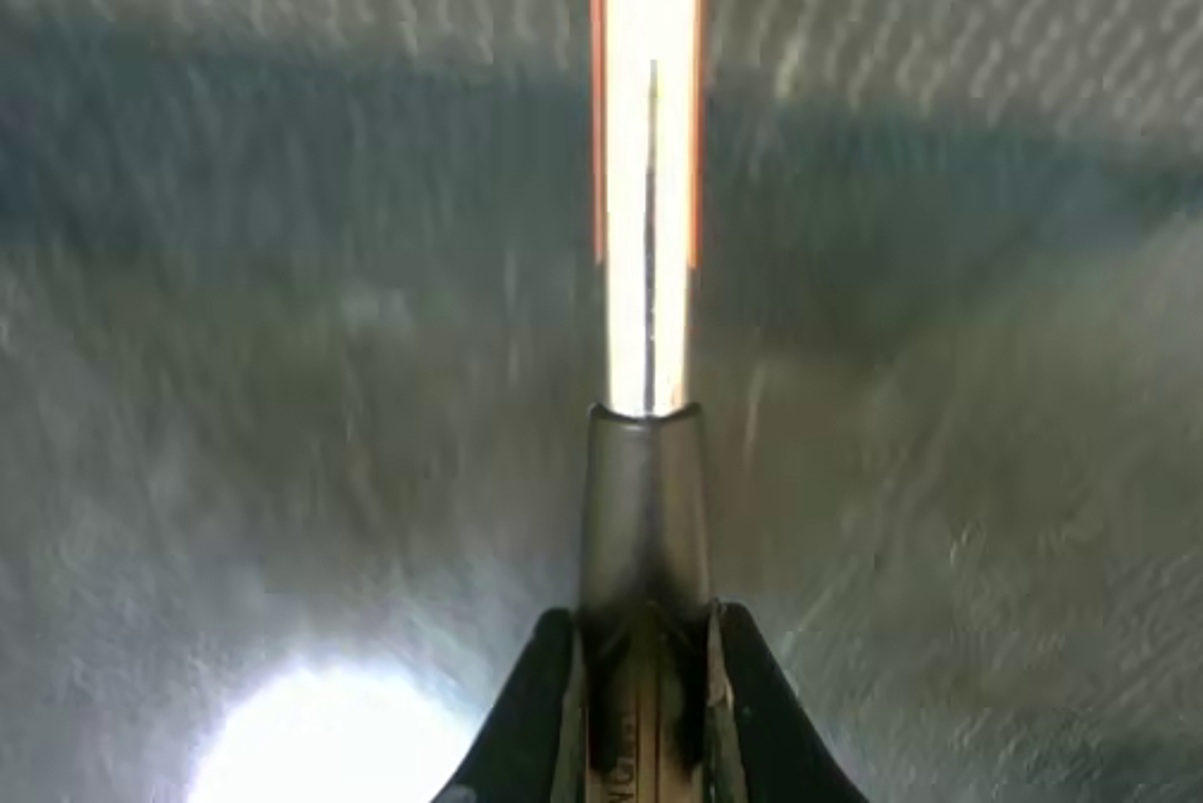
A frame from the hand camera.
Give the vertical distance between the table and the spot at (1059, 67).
1.8 centimetres

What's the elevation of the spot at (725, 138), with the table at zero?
0.0 centimetres

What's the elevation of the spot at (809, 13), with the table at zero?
2.8 centimetres

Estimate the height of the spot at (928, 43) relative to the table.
2.3 centimetres

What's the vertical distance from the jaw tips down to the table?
13.7 centimetres

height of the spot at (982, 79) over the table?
1.5 centimetres

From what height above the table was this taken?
24.1 centimetres

